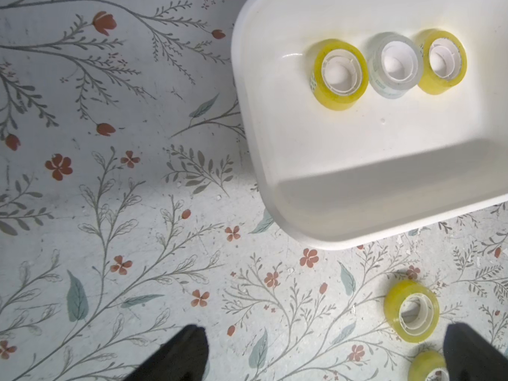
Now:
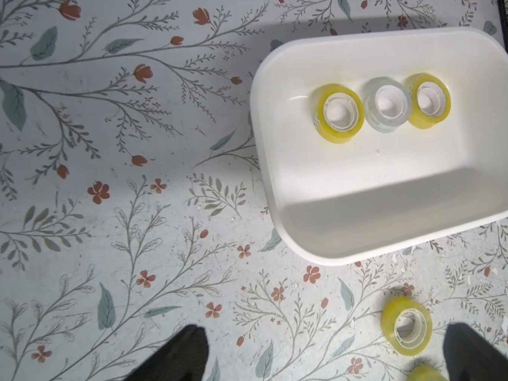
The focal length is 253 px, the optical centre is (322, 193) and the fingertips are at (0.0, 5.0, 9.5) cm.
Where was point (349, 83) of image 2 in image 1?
[351, 39]
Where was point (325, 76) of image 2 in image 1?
[323, 29]
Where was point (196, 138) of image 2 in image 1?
[172, 103]
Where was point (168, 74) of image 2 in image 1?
[135, 24]
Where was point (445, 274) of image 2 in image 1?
[453, 256]
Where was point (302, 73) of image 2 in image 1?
[295, 23]
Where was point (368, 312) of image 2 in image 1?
[370, 297]
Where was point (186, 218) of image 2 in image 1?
[165, 196]
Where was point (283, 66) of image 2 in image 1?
[272, 11]
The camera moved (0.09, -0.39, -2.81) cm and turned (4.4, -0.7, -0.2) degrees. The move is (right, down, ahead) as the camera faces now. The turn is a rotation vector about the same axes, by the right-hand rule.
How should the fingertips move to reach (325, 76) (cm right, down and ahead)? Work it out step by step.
Match in image 1: (323, 29)
Lens distortion: small
With the camera's turn undone = (323, 29) rotated by (-4.4, 0.7, 0.2) degrees = (326, 55)
Disparity in y = 55 - 76 = -21 px
Pixels from centre = 55 - 193 = -138 px
Depth = (focal length * move down - pixels from centre * move ahead) / disparity = (253 * (-0.39) - (-138) * (-2.81)) / (-21) = (-98.67 - 387.78) / (-21) = -486.45 / (-21) = 23.2 cm
Right of the camera: about 0.3 cm
Down from the camera: about -10.1 cm
From the fingertips = (right, down, depth) - fingertips = (0.3, -10.1, 23.2) - (0.0, 5.0, 9.5) = (0.3, -15.1, 13.7) cm
Would closing now pinch that exact spot? no
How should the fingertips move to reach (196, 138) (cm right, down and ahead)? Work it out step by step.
Match in image 1: (172, 103)
Lens distortion: small
With the camera's turn undone = (172, 103) rotated by (-4.4, 0.7, 0.2) degrees = (180, 124)
Disparity in x = 180 - 196 = -16 px
Pixels from centre = 180 - 322 = -142 px
Depth = (focal length * move right - pixels from centre * move ahead) / disparity = (253 * 0.09 - (-142) * (-2.81)) / (-16) = (22.77 - 399.02) / (-16) = -376.25 / (-16) = 23.5 cm
Right of the camera: about -11.7 cm
Down from the camera: about -4.8 cm
From the fingertips = (right, down, depth) - fingertips = (-11.7, -4.8, 23.5) - (0.0, 5.0, 9.5) = (-11.7, -9.8, 14.0) cm
Would closing now pinch that exact spot? no
